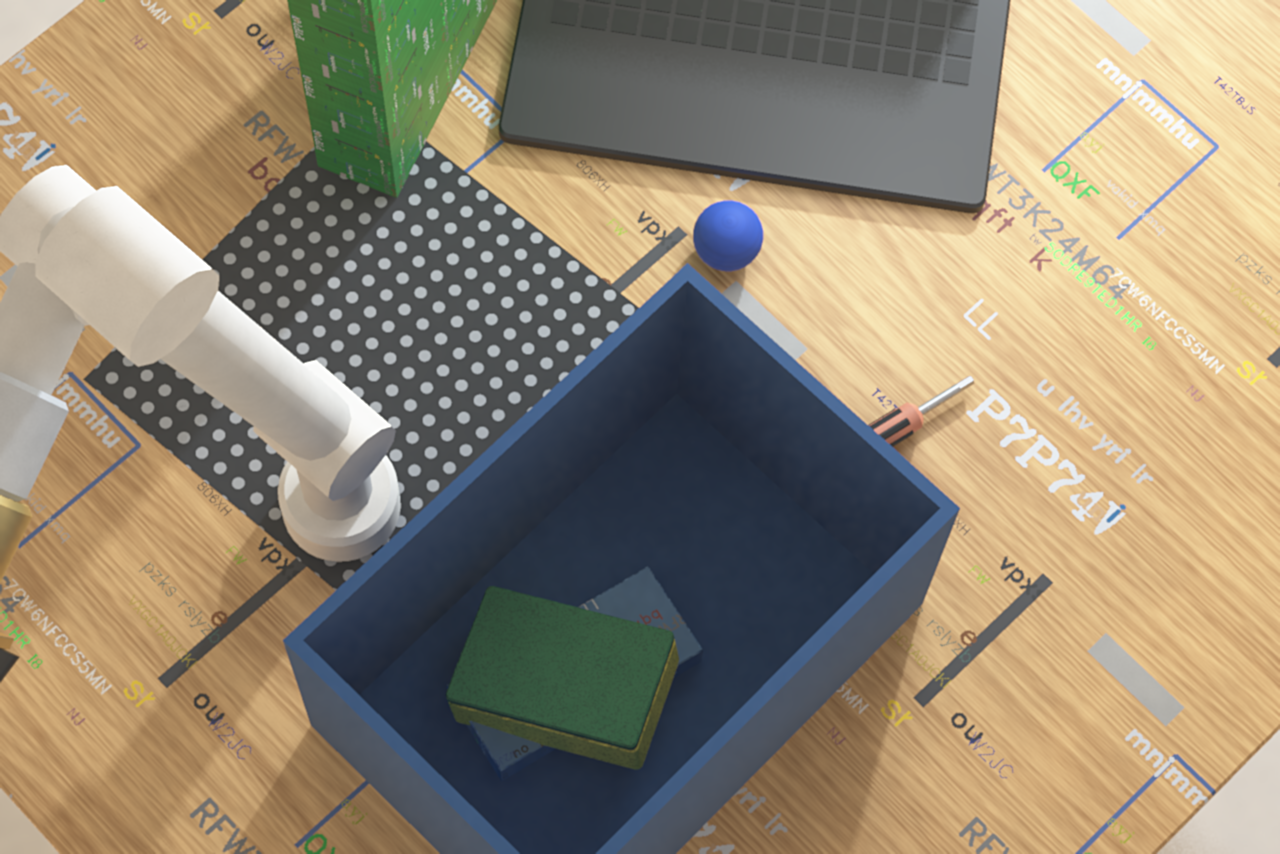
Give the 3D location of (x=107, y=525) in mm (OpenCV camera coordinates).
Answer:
(-311, 58, 1656)

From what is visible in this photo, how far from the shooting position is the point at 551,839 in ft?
5.22

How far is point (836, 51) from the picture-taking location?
5.786ft

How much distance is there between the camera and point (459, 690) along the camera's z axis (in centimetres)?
157.3

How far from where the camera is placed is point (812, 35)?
5.802 feet

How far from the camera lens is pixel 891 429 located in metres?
1.67

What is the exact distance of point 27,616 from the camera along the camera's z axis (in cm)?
163.5

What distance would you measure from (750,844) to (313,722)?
25.6 cm

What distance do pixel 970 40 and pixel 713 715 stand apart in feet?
1.52

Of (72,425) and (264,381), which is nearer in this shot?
(264,381)

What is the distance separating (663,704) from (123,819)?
31.1 cm

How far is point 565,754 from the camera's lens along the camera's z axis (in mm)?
1610

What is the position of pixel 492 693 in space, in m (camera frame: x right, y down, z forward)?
(-0.082, 0.148, 1.570)

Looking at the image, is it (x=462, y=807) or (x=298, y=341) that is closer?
(x=462, y=807)

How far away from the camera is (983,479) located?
167.9 cm

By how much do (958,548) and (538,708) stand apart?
0.906ft

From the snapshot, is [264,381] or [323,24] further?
[323,24]
